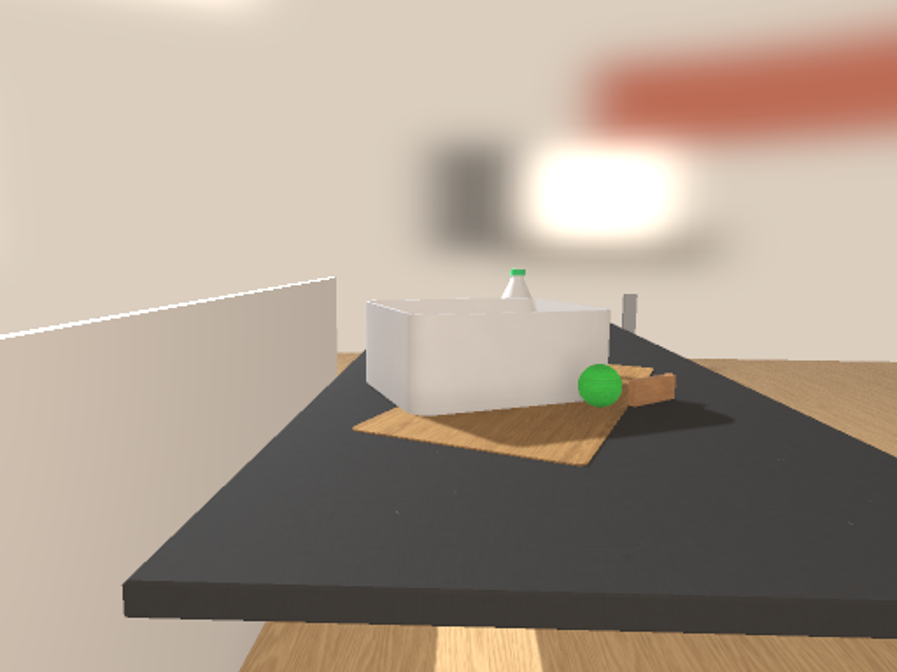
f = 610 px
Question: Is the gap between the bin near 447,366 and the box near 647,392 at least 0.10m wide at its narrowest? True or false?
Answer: false

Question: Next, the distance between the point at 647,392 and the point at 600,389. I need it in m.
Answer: 0.10m

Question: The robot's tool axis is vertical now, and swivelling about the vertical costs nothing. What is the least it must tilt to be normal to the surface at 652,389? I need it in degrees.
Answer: 89°

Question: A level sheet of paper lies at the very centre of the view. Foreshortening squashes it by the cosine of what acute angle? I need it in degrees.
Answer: 82°

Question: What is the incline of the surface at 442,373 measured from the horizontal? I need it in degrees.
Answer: 90°

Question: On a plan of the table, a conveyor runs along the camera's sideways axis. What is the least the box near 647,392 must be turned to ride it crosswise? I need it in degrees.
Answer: 55°

